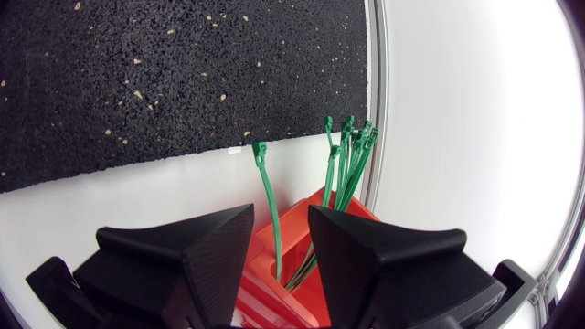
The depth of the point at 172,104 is 0.118 meters.
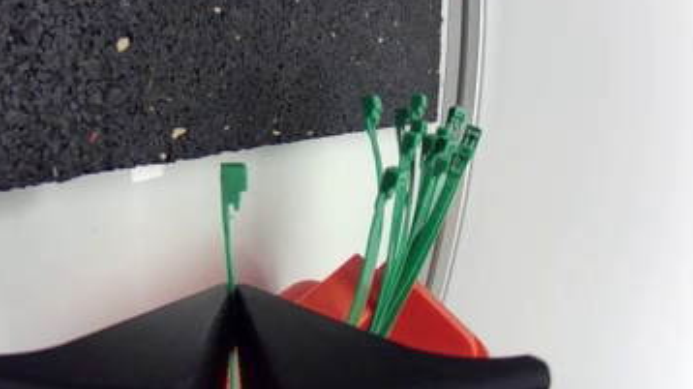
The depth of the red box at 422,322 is 0.211 meters.
